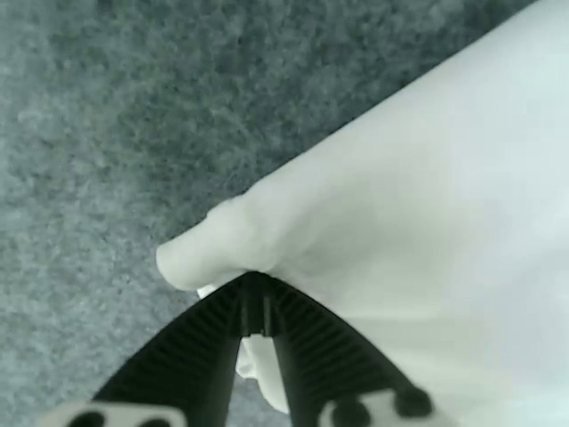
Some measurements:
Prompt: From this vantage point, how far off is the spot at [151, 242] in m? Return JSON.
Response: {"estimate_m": 0.109}

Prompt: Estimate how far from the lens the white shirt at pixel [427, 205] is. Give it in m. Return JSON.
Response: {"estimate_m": 0.107}

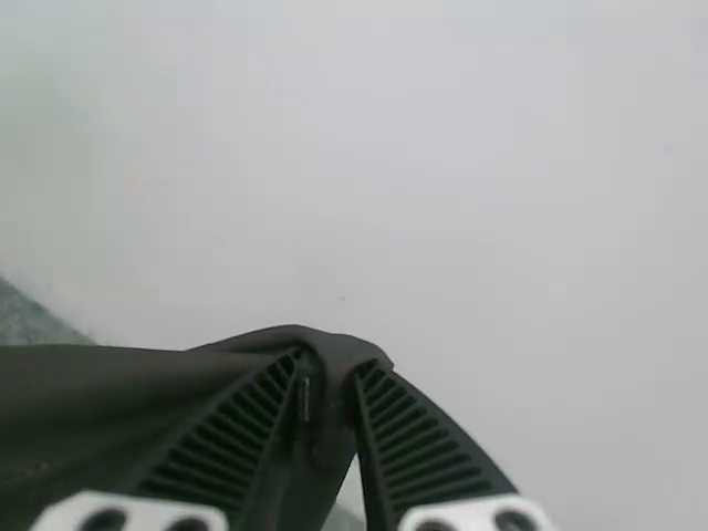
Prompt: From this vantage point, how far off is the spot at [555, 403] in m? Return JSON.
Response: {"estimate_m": 0.306}

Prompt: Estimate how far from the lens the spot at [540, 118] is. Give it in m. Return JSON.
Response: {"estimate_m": 0.261}

